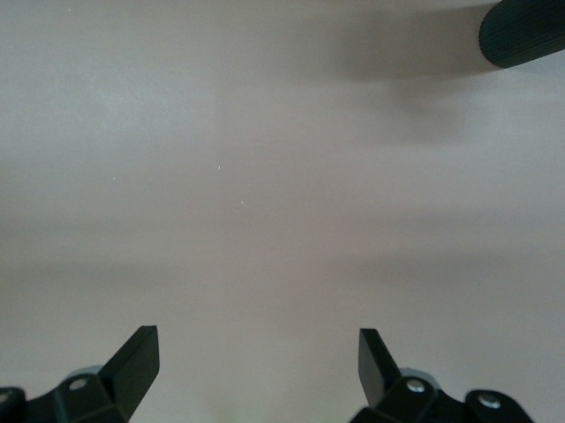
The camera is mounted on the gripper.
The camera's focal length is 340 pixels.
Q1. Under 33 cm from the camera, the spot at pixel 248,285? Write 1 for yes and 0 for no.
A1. 0

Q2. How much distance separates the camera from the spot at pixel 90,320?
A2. 60.7 cm from the camera.

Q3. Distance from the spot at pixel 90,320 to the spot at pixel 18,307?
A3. Somewhere around 12.9 cm.

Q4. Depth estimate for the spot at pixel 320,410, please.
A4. I'd say 64.5 cm.

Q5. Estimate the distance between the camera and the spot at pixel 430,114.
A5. I'd estimate 53.5 cm.

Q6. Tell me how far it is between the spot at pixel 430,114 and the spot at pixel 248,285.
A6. They're about 41.1 cm apart.

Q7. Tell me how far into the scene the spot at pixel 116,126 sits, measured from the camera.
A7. Estimated at 53.9 cm.

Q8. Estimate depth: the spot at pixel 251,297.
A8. Somewhere near 59.8 cm.

